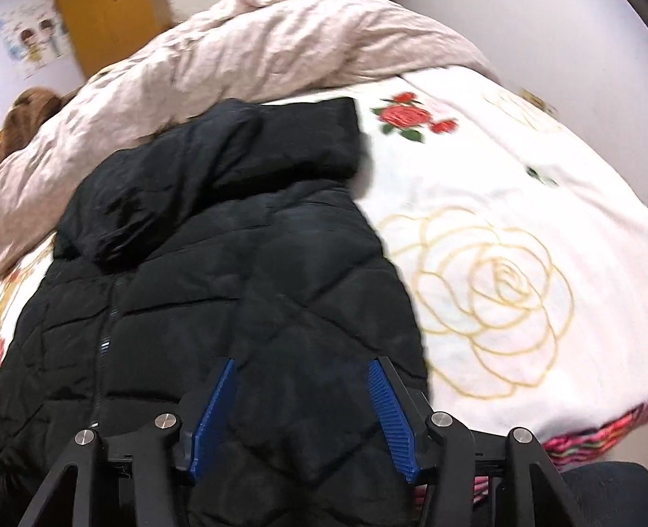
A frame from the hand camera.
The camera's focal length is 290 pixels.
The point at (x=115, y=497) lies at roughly 1.8 inches from the camera.
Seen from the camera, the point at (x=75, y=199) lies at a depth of 12.6 inches.
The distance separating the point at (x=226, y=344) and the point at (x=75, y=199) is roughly 14.9 inches.
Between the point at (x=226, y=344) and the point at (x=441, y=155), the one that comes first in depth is the point at (x=226, y=344).
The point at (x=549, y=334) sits 6.8 inches from the camera.
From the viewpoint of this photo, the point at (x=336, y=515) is 4.4 inches away.
